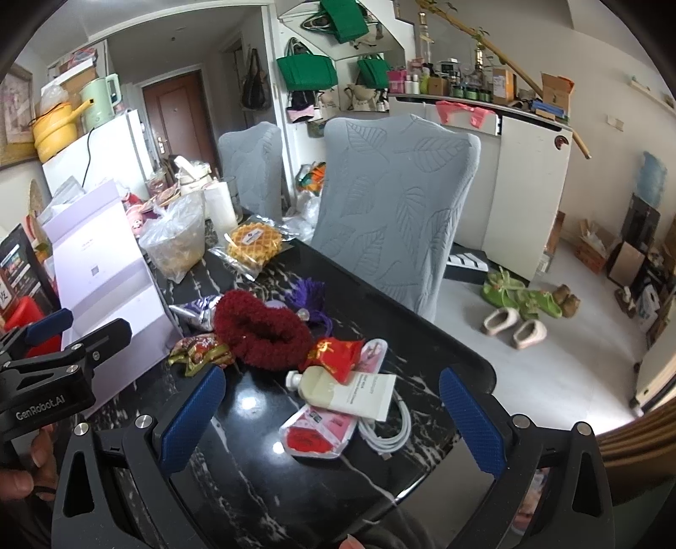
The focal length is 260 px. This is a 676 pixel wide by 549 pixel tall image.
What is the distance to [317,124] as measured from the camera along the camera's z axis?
1.873 m

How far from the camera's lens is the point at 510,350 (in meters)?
1.024

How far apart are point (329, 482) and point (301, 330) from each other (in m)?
0.154

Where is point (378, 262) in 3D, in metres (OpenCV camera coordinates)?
(0.111, -0.062, 0.619)

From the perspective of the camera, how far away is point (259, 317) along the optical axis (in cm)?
24.7

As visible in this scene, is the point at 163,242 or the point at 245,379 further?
the point at 163,242

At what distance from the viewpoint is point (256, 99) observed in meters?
1.768

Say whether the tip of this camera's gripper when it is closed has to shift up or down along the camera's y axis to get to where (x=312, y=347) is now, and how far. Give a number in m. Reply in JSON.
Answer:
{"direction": "down", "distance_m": 0.026}

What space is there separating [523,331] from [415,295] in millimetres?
921

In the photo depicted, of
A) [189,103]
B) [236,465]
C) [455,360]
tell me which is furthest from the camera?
[189,103]

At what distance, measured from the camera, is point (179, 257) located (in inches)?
16.60

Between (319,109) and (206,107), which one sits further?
(206,107)

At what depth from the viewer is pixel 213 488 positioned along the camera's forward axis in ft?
0.581

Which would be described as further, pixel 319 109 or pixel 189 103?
pixel 189 103

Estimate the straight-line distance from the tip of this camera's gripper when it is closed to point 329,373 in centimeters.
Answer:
13.3

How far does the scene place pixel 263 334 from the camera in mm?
257

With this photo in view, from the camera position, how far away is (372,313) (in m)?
0.337

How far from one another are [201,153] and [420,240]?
399.7 cm

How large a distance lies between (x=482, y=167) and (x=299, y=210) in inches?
57.10

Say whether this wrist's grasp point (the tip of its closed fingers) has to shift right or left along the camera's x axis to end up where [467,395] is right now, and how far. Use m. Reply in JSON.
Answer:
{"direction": "right", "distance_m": 0.049}

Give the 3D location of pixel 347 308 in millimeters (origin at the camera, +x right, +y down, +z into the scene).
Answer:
(20, 27, 347)

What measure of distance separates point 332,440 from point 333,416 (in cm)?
2.5

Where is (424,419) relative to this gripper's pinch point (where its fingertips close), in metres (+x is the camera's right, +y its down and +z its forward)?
(0.089, 0.092, 0.092)

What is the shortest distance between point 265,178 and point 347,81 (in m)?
2.013

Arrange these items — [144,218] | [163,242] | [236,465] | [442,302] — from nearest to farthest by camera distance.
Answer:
1. [236,465]
2. [163,242]
3. [144,218]
4. [442,302]

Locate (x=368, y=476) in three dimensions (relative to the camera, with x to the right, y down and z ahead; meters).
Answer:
(0.032, 0.168, 0.186)

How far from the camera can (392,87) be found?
4.358ft
